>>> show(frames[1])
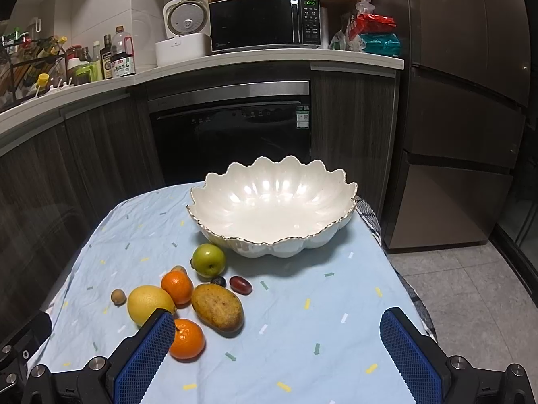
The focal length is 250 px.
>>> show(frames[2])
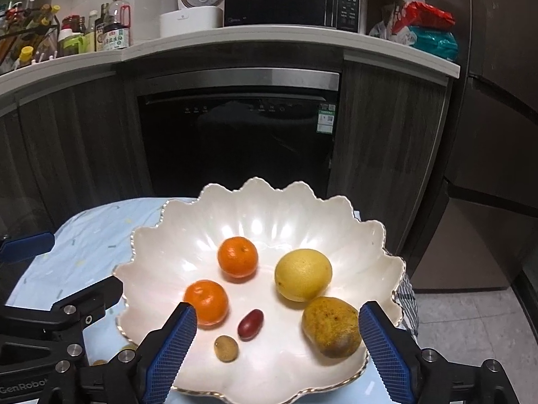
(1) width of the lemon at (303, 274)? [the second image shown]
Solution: About 57 mm
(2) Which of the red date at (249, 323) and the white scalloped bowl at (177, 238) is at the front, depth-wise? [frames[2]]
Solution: The red date
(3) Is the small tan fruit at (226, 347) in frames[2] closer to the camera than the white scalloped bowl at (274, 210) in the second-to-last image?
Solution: Yep
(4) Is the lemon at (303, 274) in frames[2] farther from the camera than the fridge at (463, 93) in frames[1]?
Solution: Nope
